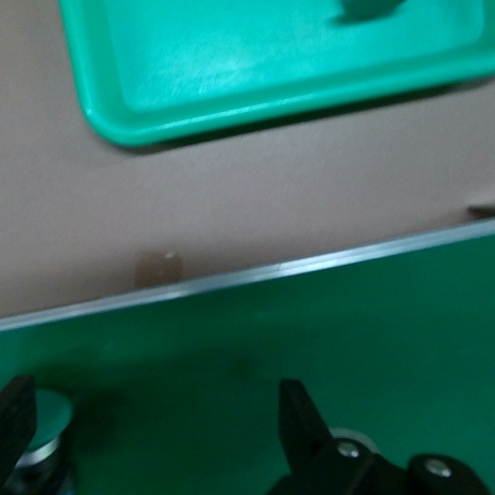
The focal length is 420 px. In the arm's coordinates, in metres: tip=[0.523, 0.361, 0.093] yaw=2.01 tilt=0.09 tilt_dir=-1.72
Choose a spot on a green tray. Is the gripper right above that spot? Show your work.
Green tray: at (178, 56)
Going straight down, the gripper lands at: (169, 364)
Error right in the picture ≈ 0.001 m
Error up in the picture ≈ 0.161 m
Picture right, in the arm's axes = (cos(yaw), sin(yaw)) = (cos(2.01), sin(2.01)) = (-0.425, 0.905)
Picture up, in the arm's axes = (-sin(yaw), cos(yaw)) = (-0.905, -0.425)
Move = error right · picture right + error up · picture up = 0.001 · (-0.425, 0.905) + 0.161 · (-0.905, -0.425) = (-0.146, -0.068) m
Goal = tip + move = (0.523, 0.361) + (-0.146, -0.068) = (0.377, 0.293) m
Distance to move = √((-0.146)² + (-0.068)²) = 0.161 m
Lined up (within 0.02 m)? 0.161 ≥ 0.02, so no
